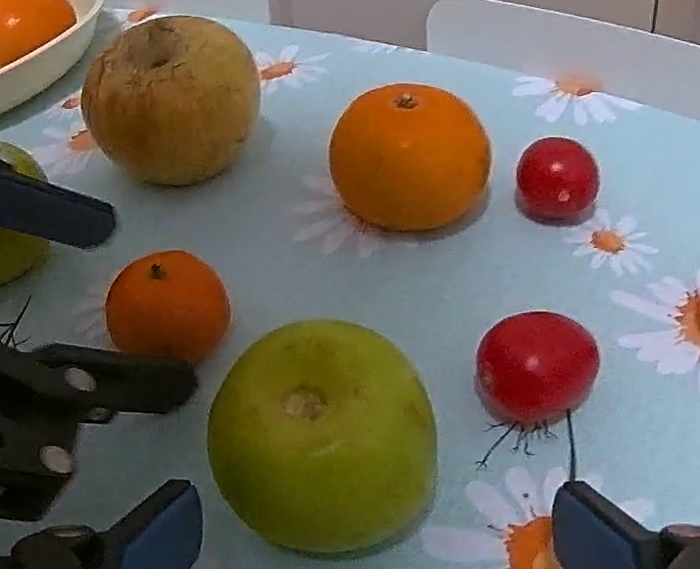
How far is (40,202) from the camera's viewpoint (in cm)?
21.2

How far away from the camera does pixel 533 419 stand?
0.624 feet

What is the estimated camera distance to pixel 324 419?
0.492 ft

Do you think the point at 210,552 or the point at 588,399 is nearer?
the point at 210,552

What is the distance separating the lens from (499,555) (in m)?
0.169

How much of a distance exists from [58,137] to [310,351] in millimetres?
252

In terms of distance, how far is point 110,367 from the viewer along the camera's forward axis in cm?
17.9

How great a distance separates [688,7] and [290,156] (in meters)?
1.010

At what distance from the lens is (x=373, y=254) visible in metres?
0.260

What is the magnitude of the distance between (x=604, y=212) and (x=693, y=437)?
10.7 centimetres

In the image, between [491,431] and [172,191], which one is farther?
[172,191]

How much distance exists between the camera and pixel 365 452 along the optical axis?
14.7cm

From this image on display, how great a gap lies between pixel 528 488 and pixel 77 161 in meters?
0.254

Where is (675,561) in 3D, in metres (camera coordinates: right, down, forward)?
(0.042, 0.035, 0.083)

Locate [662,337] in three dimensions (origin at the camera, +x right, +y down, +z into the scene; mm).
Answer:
(100, 16, 218)

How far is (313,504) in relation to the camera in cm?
14.7

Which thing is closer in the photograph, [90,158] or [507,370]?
[507,370]

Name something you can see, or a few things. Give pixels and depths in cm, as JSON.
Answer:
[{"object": "green apple", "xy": [322, 435], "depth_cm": 14.8}, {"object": "bowl", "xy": [72, 33], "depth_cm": 36.9}]
